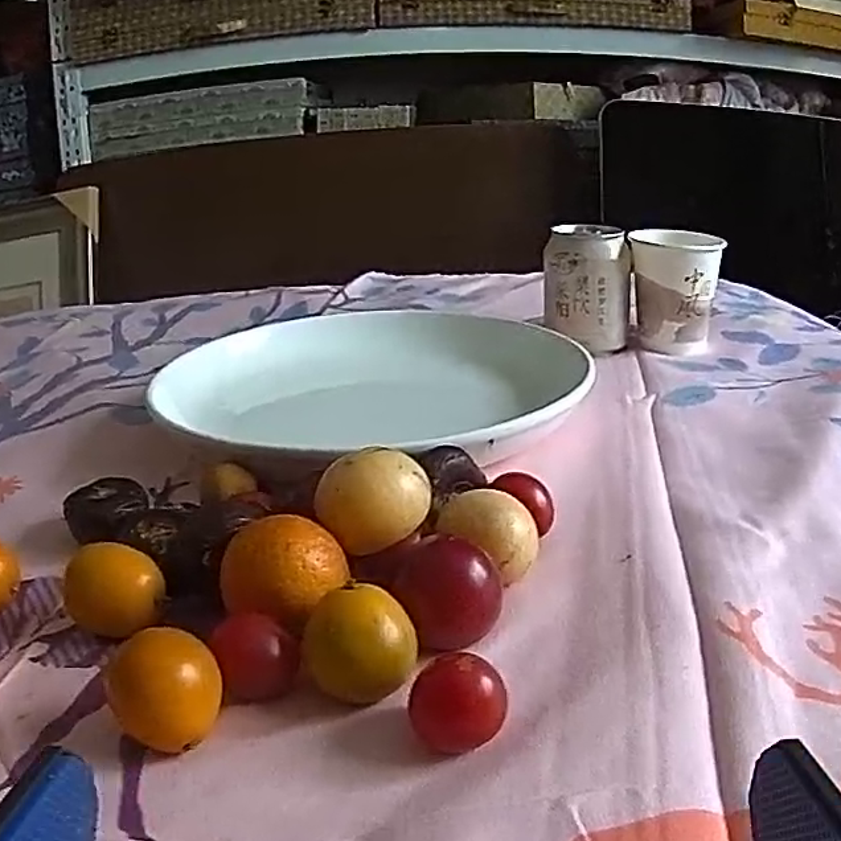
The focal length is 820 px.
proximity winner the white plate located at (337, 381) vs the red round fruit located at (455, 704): The red round fruit
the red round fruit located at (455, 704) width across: 3 cm
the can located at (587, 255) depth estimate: 54 cm
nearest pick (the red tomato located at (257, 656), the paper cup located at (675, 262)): The red tomato
